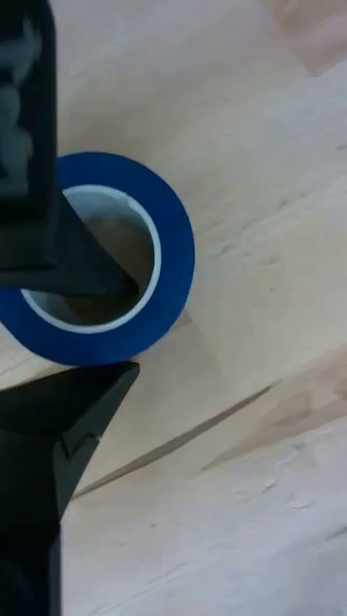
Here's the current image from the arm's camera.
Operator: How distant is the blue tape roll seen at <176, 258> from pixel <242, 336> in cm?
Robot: 3.9
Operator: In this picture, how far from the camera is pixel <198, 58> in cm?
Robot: 11.2
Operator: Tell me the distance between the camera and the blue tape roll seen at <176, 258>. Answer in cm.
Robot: 8.8
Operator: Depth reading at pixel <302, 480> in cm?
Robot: 10.7
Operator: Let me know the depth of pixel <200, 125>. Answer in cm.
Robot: 11.2
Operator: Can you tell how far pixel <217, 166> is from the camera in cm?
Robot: 11.1
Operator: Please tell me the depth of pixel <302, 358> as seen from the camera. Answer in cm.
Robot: 10.8
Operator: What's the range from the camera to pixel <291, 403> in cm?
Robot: 10.8
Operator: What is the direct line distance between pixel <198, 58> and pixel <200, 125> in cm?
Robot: 2.5
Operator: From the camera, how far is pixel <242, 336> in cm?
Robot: 10.9
